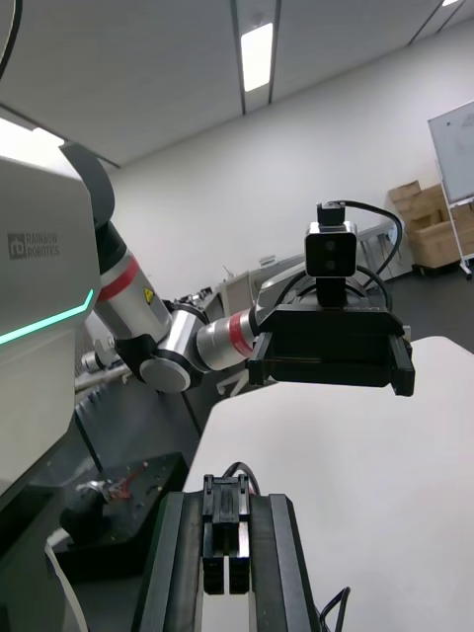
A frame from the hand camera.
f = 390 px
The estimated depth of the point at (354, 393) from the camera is 98.5 centimeters.
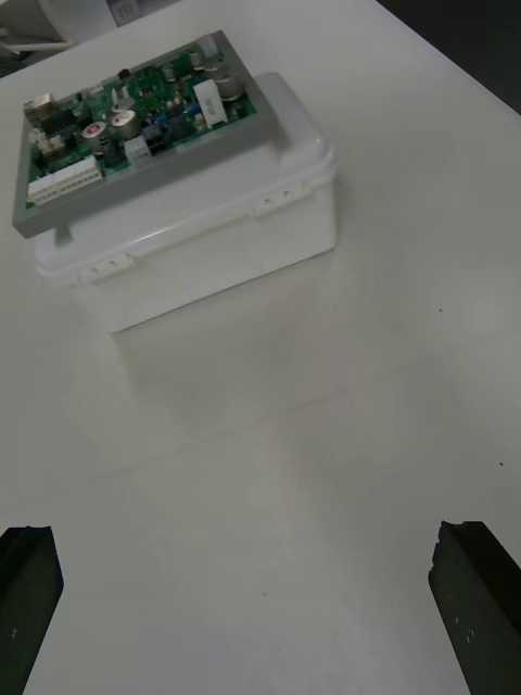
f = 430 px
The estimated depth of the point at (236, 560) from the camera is 28.6 centimeters.
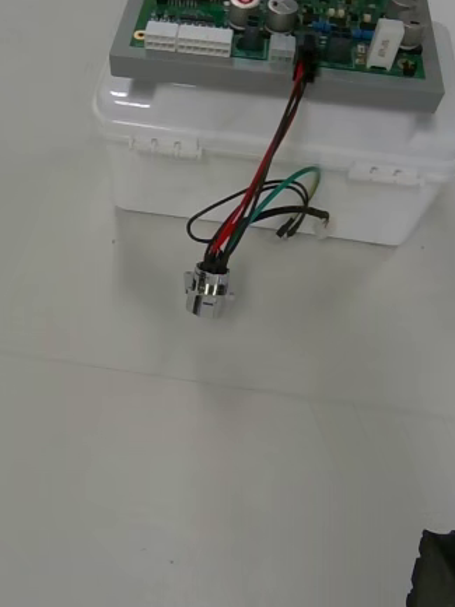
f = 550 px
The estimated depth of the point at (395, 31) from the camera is 30.4 centimeters.
